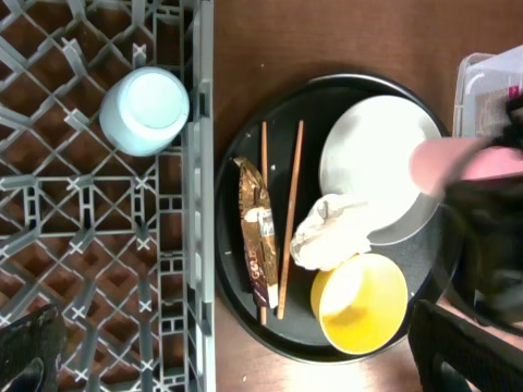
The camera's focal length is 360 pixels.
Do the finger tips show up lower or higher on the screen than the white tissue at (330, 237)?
Lower
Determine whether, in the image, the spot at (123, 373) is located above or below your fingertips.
Below
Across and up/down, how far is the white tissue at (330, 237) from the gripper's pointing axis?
10.0 cm to the right, 14.1 cm down
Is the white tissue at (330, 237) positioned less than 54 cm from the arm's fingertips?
Yes
